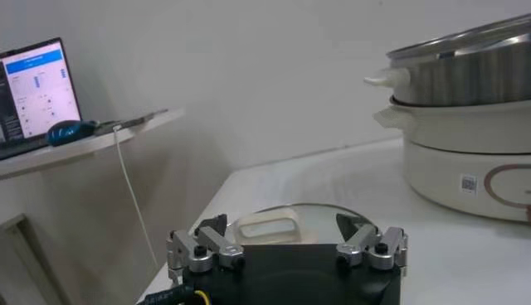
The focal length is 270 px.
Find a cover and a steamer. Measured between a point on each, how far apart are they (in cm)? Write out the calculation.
Cover: at (282, 217), depth ≈ 34.2 cm
Steamer: at (465, 148), depth ≈ 31.5 cm
Offset across the image ≈ 22.8 cm
Depth offset = 34.2 − 31.5 = 2.7 cm
Straight-line distance = √(offset across the image² + depth offset²) = √(22.8² + 2.7²) = 23.0 cm
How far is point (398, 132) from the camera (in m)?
0.700
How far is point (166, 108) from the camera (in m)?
0.756
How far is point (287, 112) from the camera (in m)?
0.723
